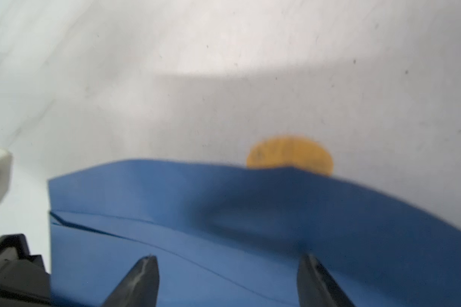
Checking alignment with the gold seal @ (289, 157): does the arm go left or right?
Right
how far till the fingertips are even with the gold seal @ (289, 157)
1.9in
